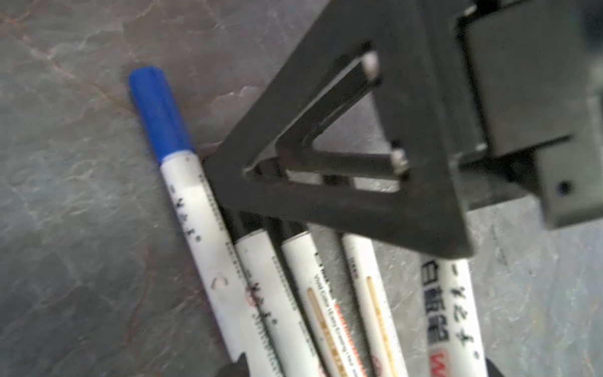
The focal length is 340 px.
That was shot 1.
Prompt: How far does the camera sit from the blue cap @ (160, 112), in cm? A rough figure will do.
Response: around 14cm

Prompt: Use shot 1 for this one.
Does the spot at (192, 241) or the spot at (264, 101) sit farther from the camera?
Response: the spot at (192, 241)

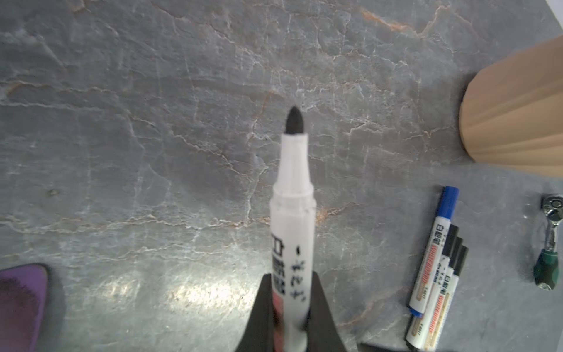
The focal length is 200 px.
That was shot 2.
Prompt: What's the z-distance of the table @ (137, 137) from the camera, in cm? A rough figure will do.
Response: around 12cm

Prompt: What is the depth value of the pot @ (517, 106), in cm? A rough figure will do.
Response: around 18cm

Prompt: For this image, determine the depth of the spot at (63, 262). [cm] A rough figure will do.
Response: around 11cm

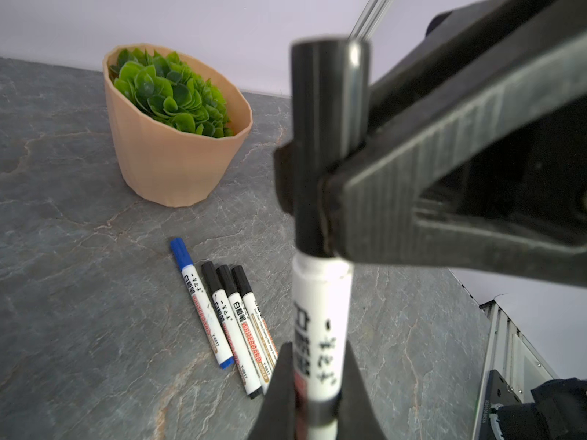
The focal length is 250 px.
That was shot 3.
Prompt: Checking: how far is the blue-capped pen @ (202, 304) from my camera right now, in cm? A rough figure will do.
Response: around 26cm

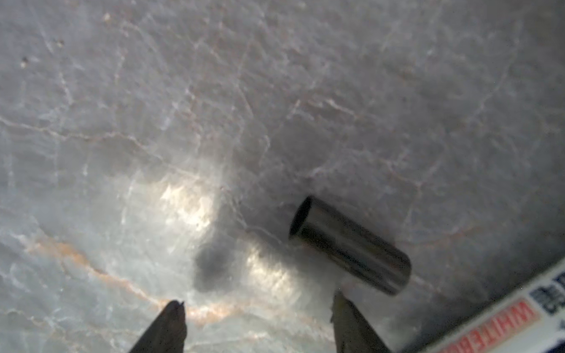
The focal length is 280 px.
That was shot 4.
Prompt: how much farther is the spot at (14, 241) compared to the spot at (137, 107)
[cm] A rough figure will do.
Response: around 2cm

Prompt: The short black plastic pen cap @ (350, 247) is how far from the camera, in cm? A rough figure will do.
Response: around 9cm

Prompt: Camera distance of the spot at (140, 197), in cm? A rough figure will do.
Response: around 10cm

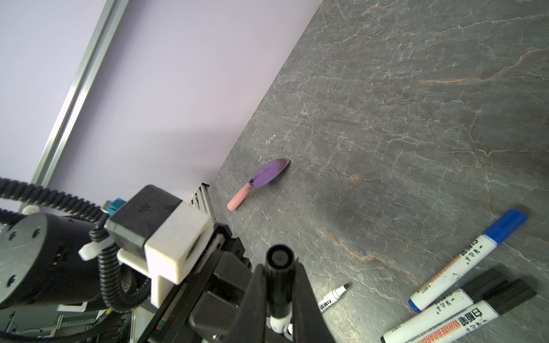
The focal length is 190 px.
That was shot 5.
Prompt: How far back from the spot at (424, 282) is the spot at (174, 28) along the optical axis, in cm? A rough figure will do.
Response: around 25cm

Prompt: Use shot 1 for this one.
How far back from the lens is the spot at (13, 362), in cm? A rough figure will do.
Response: around 11cm

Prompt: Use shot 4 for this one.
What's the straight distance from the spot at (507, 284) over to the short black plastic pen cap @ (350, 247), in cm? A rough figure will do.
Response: around 5cm

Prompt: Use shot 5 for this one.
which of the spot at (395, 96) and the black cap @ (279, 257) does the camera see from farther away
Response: the spot at (395, 96)

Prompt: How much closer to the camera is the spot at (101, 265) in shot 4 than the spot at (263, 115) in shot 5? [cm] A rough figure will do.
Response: 48cm

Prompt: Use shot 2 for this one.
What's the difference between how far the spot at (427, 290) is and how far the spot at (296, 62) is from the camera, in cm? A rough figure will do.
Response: around 6cm

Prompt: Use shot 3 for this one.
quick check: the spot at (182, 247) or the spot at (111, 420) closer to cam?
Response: the spot at (111, 420)

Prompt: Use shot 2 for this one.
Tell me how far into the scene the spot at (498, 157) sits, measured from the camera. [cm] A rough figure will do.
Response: around 21cm

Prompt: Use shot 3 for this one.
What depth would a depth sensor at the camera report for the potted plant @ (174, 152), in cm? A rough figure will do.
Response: around 24cm

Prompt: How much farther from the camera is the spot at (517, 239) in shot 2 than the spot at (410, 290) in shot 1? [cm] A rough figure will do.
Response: 13cm

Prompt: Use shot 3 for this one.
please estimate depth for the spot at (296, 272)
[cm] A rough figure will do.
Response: around 5cm

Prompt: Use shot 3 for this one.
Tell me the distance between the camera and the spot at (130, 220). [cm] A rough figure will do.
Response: around 29cm

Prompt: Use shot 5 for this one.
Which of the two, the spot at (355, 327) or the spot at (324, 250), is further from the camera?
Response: the spot at (324, 250)

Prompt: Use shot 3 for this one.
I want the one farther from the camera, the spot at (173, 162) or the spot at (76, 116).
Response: the spot at (76, 116)

